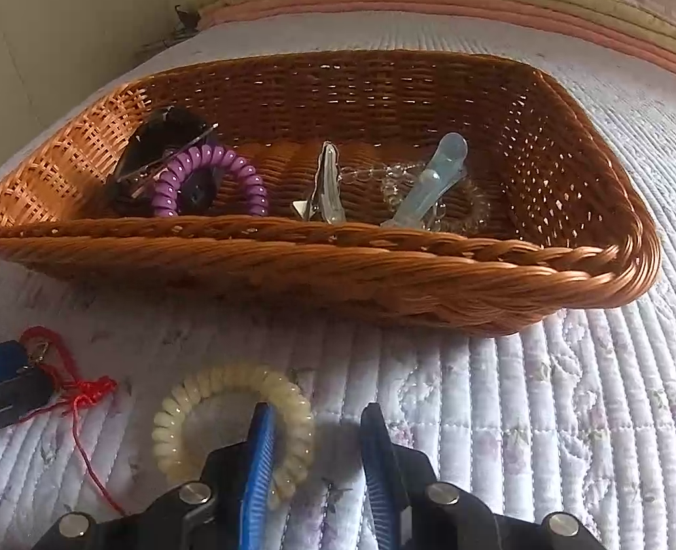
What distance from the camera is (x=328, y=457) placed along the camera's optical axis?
0.118m

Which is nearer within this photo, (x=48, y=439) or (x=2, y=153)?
(x=48, y=439)

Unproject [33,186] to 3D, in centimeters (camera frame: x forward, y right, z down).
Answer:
(17.5, -16.8, -5.5)

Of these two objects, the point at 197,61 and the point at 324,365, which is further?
the point at 197,61

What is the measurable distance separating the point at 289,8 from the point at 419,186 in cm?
95.8

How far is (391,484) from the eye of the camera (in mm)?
79

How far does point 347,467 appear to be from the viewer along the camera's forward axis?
0.115 metres

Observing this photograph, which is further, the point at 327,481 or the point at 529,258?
the point at 327,481

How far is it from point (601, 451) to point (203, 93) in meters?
0.294

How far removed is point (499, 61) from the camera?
20.0cm

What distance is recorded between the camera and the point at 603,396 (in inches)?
4.87

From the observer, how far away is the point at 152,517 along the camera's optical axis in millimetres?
60

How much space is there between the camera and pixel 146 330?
16.0 centimetres

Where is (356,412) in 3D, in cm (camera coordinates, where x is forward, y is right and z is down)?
(12.9, 0.7, 4.5)

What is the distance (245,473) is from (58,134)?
0.748 feet

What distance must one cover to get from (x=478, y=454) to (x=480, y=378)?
0.029 metres

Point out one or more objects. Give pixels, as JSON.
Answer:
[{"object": "cream spiral hair tie", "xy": [197, 400]}, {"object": "purple spiral tie", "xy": [210, 177]}]

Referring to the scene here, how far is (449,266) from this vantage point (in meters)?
0.089
